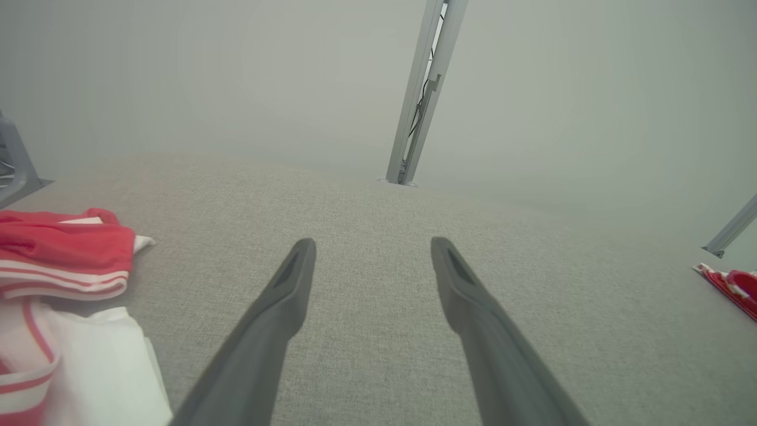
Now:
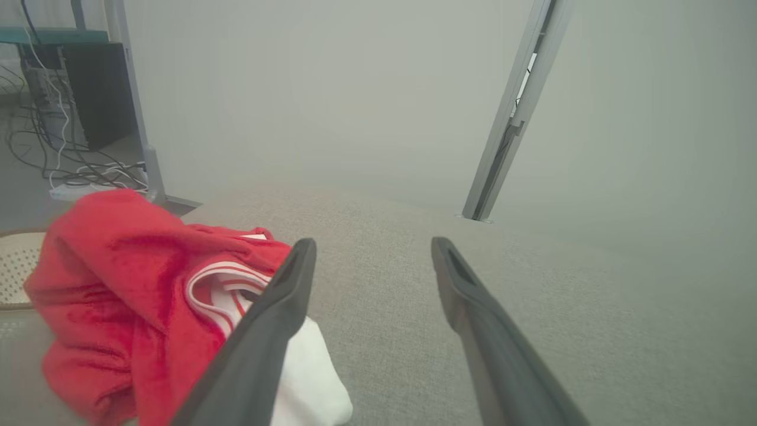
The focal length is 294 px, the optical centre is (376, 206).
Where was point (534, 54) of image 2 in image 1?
[447, 0]
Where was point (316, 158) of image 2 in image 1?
[216, 123]
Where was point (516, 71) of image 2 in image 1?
[429, 19]
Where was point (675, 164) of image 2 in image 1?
[583, 116]
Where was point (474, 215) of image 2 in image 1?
[399, 179]
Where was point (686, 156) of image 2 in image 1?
[593, 108]
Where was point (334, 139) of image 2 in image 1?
[235, 100]
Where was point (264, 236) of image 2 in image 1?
[99, 220]
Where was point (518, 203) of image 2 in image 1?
[440, 162]
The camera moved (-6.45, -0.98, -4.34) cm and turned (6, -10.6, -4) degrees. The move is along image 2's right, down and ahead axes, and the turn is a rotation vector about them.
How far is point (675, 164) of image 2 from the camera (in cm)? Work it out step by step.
In image 1: (583, 116)
Lens distortion: too large to triangulate
Depth ~ 62.4 cm
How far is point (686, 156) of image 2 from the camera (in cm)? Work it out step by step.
In image 1: (593, 108)
Lens distortion: too large to triangulate
Depth ~ 61.2 cm
